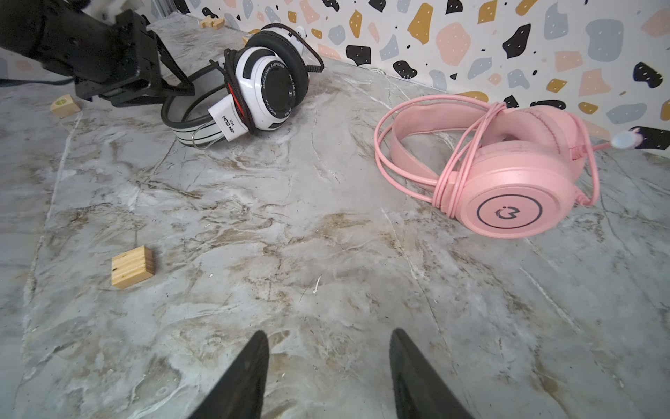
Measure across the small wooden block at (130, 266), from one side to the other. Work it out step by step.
Physical size ≈ 3.2 cm
Opposite edges: (125, 252), (137, 282)
Size in the image = √((137 - 125)² + (282 - 252)²) = 32 px
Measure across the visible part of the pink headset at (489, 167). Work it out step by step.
Physical size ≈ 14.5 cm
Opposite edges: (482, 234), (497, 102)
Size in the image = √((497 - 482)² + (234 - 102)²) = 133 px
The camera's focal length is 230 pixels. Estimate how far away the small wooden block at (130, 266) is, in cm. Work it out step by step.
Depth = focal length × physical size / size in the image = 230 × 3.2 / 32 = 23.0 cm
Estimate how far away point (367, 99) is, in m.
0.412
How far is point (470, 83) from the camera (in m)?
0.434
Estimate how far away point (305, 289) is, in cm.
23.9
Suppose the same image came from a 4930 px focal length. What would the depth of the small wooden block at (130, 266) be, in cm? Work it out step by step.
Depth = focal length × physical size / size in the image = 4930 × 3.2 / 32 = 493.0 cm
